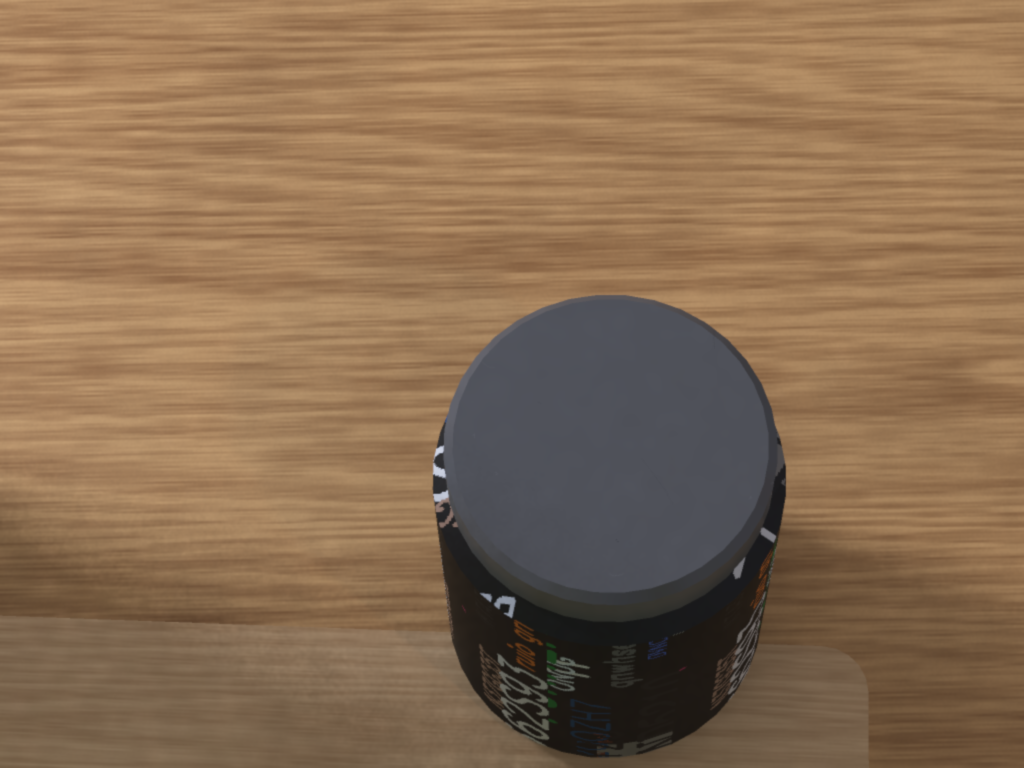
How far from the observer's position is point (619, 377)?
1.993 ft

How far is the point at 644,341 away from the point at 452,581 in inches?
2.79

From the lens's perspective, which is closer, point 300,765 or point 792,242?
point 300,765

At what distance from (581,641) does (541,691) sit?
0.044 metres

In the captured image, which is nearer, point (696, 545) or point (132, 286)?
point (696, 545)

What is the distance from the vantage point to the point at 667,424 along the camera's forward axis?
1.978ft

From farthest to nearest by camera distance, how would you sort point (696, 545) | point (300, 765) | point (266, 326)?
point (266, 326) > point (300, 765) > point (696, 545)

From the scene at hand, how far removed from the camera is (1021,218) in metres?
0.746

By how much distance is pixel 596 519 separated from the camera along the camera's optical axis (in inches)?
23.42

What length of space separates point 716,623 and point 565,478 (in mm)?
48

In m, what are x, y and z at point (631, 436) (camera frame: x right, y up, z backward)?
(0.025, -0.011, -0.602)

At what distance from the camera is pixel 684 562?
0.591 metres

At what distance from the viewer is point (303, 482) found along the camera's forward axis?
721 mm

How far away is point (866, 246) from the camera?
74.4 cm

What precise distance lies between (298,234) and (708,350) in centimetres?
17.2

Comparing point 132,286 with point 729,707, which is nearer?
point 729,707

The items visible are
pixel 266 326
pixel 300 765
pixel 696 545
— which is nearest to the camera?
pixel 696 545

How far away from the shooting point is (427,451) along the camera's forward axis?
72.3cm

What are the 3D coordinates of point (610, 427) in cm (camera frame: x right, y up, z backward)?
(2.1, -0.9, -60.3)

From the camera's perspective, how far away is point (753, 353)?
2.403 ft

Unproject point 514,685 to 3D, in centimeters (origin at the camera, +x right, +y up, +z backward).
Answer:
(0.1, -6.9, -65.3)

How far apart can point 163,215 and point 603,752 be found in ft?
0.614

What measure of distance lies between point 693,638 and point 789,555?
10.1 centimetres
